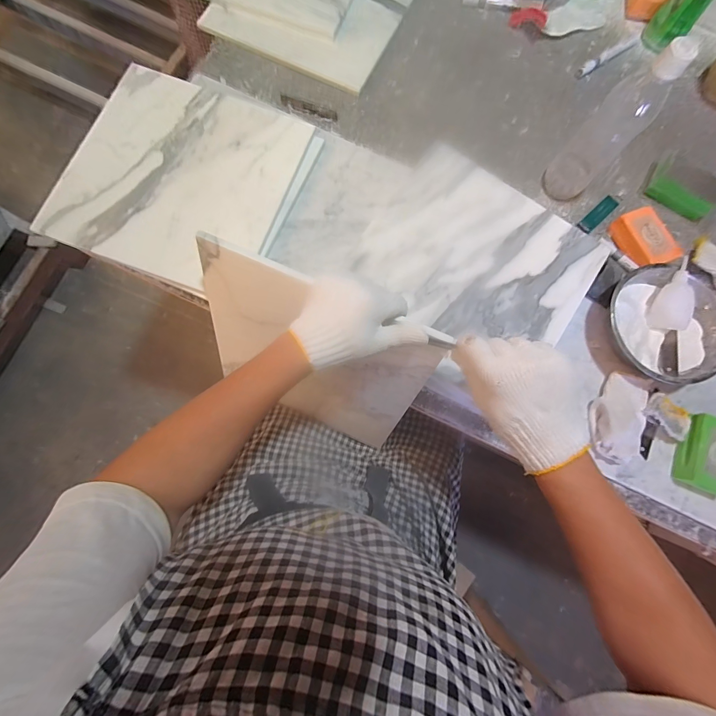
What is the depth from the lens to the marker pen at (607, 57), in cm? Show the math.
Opposite edges: (576, 75), (639, 35)
Physical size across the view ≈ 13.2 cm
Apparent size = √((639 - 576)² + (75 - 35)²) = 75 px
Focal length ≈ 340 px
Depth = focal length · physical size / apparent size = 340 · 13.2 / 75 = 59.8 cm
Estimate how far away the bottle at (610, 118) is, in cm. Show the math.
Opposite edges: (694, 38), (547, 196)
Physical size across the view ≈ 28.7 cm
Apparent size = √((694 - 547)² + (196 - 38)²) = 216 px
Depth = focal length · physical size / apparent size = 340 · 28.7 / 216 = 45.2 cm
